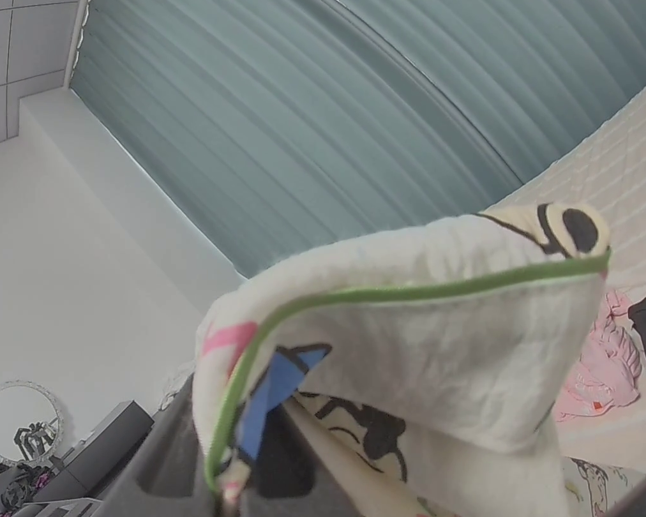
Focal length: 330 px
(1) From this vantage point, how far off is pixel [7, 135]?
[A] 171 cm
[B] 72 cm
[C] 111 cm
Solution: A
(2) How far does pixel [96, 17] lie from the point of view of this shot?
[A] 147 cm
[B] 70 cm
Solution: A
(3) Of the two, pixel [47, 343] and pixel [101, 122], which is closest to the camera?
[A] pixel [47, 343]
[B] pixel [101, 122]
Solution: A
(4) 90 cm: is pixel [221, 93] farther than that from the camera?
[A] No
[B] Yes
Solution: B
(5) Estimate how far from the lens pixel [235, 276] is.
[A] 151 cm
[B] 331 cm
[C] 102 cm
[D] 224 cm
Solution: D
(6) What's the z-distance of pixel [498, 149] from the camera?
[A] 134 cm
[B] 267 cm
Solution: A
